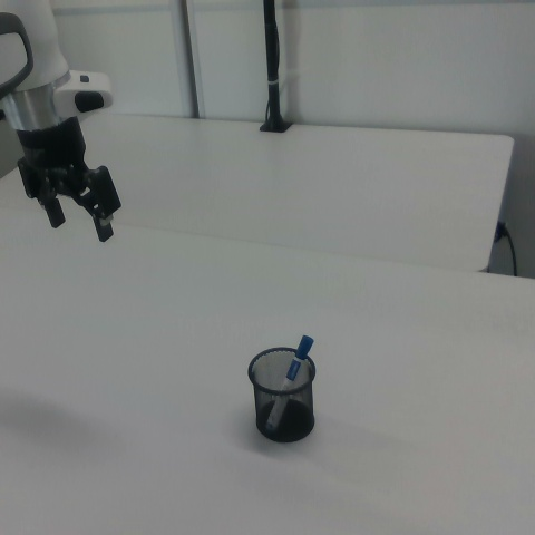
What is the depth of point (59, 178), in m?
0.84
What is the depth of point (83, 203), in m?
0.85
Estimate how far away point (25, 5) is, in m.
0.71
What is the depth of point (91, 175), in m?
0.81
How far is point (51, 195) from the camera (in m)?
0.92
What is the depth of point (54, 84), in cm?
76.4
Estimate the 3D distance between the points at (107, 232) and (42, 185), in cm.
10.4
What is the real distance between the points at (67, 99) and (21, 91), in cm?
5.2
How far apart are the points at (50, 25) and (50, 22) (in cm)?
0.2
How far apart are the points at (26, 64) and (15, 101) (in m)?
0.07
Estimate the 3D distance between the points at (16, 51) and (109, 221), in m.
0.25
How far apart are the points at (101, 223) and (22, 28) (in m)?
0.26
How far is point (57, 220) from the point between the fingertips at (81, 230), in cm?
4.4
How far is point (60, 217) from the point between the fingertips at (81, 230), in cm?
4.4
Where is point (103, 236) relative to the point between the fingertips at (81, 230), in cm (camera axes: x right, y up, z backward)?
3.3, -1.1, 3.8
